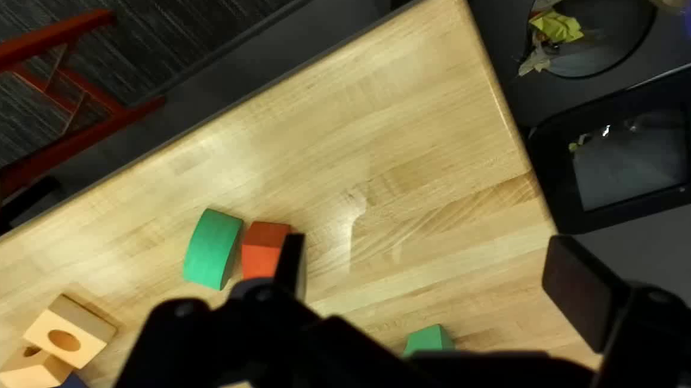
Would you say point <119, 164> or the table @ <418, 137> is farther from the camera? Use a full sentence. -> Comparing point <119, 164> with the table @ <418, 137>, the object at greater depth is point <119, 164>.
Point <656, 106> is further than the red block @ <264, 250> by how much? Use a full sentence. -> The camera's distance to point <656, 106> is greater than its distance to the red block @ <264, 250> by 444 mm.
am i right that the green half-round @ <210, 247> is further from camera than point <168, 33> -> No.
